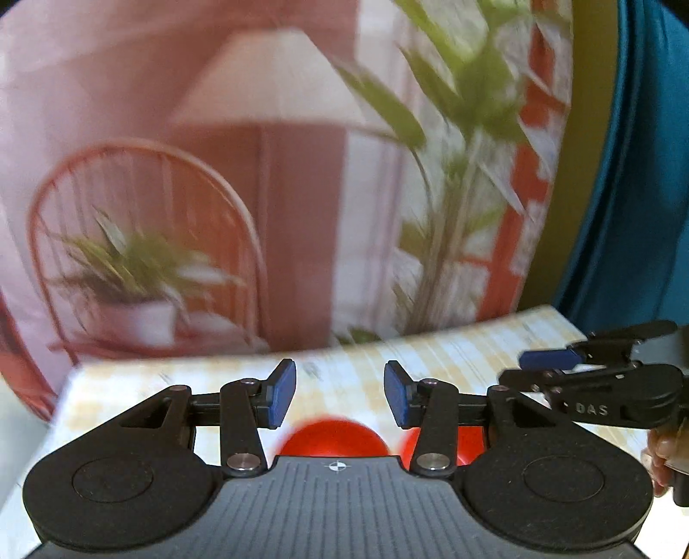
In terms of distance to the camera, which is greater: the surface at (581,274) or the checked tablecloth at (452,357)?
a) the checked tablecloth at (452,357)
b) the surface at (581,274)
b) the surface at (581,274)

How far off is the surface at (541,78) from whoever took this picture?
a) 0.365 metres
b) 0.652 metres
a) 0.365 metres

Give me the depth of the surface at (194,74).
a) 0.519 metres
b) 0.301 metres
c) 0.896 metres
b) 0.301 metres

The surface at (583,322) is how far from the camera?
a) 1.308 metres
b) 0.125 metres
c) 0.598 metres
d) 0.274 metres
c) 0.598 metres

The surface at (334,466) vs the surface at (283,196), which is nearer the lens?
a) the surface at (334,466)
b) the surface at (283,196)
a) the surface at (334,466)

